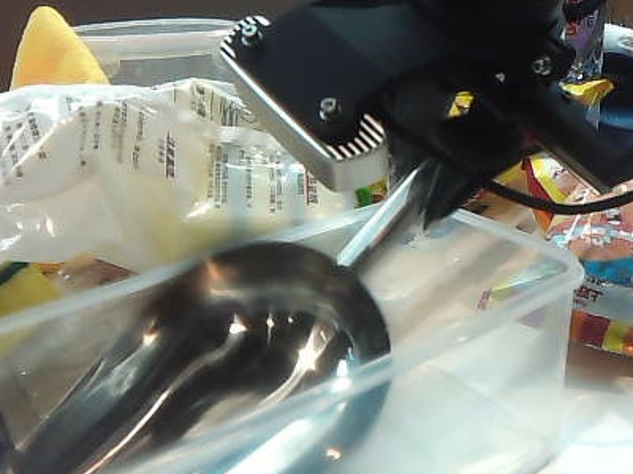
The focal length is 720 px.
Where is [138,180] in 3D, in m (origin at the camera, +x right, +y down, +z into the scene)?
(-0.085, -0.027, 0.365)

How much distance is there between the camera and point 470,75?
26.8cm

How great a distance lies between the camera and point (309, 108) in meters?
0.241

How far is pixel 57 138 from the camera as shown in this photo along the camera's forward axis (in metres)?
0.352

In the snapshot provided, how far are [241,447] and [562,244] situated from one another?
0.781ft

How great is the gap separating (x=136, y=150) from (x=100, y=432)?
0.135 metres

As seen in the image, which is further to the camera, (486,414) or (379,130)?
(486,414)

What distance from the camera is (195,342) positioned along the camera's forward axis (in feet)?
1.164

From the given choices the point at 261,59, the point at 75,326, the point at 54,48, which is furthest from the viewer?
the point at 54,48

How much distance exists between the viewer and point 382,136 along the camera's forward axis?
0.824 ft

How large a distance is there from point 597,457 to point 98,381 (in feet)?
0.804

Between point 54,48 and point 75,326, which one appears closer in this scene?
point 75,326

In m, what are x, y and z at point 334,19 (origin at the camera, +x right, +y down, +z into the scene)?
(0.007, -0.075, 0.255)

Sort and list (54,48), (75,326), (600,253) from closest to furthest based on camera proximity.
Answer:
(75,326) → (600,253) → (54,48)

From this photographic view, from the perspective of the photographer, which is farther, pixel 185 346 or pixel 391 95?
pixel 185 346

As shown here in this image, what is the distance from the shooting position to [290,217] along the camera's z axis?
387mm

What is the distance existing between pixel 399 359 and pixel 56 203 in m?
0.183

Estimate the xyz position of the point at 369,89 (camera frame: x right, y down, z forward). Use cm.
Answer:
(1.8, -4.9, 24.2)

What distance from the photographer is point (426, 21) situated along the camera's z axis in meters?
0.265

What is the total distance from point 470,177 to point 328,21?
0.256 feet

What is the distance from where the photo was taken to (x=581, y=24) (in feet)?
2.140

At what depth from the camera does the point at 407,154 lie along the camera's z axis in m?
0.286

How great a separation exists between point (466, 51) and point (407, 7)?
0.028 m
